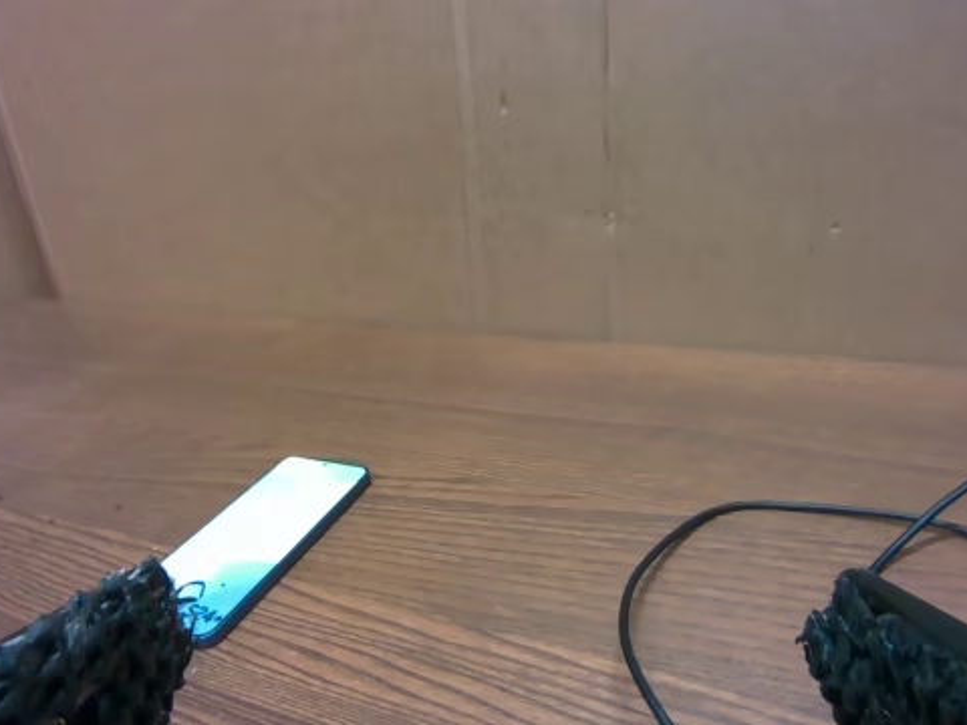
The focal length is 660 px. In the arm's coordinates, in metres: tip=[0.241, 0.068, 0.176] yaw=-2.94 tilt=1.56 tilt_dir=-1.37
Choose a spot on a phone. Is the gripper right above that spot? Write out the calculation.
Phone: pixel (234, 556)
Where the gripper would land: below the picture
Gap right in the picture ≈ -0.180 m
Gap up in the picture ≈ 0.229 m
Picture right, in the arm's axes = (cos(yaw), sin(yaw)) = (cos(-2.94), sin(-2.94)) = (-0.980, -0.200)
Picture up, in the arm's axes = (-sin(yaw), cos(yaw)) = (0.200, -0.980)
Move = gap right × picture right + gap up × picture up = -0.180 × (-0.980, -0.200) + 0.229 × (0.200, -0.980) = (0.222, -0.188) m
New position = tip + move = (0.241, 0.068) + (0.222, -0.188) = (0.463, -0.120) m
Length of the move = √(0.222² + (-0.188)²) = 0.291 m
Lined up (within 0.02 m)? 0.291 ≥ 0.02, so no
